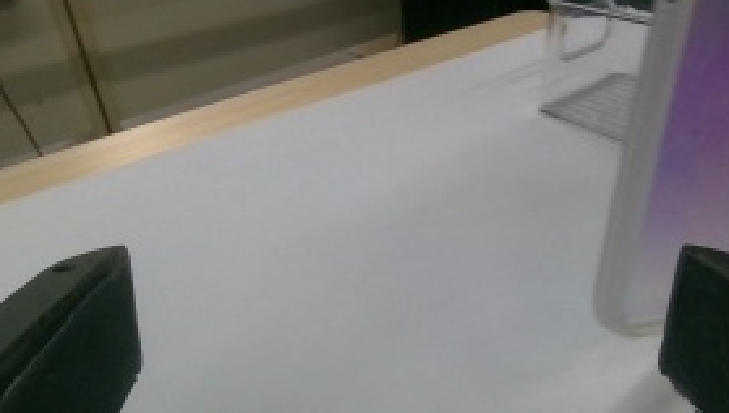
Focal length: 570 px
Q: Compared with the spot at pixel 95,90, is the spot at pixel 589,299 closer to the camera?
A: yes
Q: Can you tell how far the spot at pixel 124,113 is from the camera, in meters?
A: approximately 1.44 m
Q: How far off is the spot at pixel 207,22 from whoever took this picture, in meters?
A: approximately 1.48 m
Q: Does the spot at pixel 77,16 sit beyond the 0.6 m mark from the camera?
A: yes
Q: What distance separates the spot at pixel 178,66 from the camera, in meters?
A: approximately 1.48 m
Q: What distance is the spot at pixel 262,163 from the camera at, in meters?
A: approximately 0.35 m
